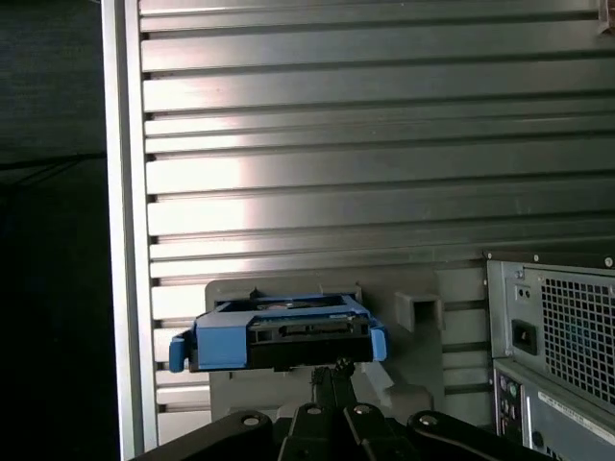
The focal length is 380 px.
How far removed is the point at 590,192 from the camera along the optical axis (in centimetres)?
36.5

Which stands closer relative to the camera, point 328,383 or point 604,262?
point 328,383

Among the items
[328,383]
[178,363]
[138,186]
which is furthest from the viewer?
[138,186]

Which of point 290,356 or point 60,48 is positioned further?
point 60,48

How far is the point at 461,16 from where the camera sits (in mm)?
367

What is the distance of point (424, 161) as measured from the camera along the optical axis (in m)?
0.363

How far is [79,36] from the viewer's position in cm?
113.6

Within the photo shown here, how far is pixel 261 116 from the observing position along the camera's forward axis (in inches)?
14.24

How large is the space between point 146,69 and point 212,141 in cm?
9.5

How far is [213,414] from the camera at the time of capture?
0.345m

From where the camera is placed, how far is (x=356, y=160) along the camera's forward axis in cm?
36.2

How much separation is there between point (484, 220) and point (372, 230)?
0.109 metres

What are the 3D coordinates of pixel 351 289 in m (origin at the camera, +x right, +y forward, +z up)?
(0.037, 0.323, -0.047)

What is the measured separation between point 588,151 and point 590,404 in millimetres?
246

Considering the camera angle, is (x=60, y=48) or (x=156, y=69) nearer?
(x=156, y=69)

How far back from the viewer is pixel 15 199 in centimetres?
112.6

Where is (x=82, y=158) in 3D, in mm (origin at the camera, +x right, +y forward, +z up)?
(-651, 1087, 218)

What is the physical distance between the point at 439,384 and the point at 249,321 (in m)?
0.227

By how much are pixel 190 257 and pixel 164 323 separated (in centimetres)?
6.6

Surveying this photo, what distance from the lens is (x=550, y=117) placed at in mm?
367

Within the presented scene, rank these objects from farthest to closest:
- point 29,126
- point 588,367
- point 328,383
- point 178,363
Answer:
1. point 29,126
2. point 588,367
3. point 178,363
4. point 328,383

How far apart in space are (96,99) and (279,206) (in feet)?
3.474

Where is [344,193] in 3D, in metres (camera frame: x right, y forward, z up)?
(0.035, 0.360, 0.039)
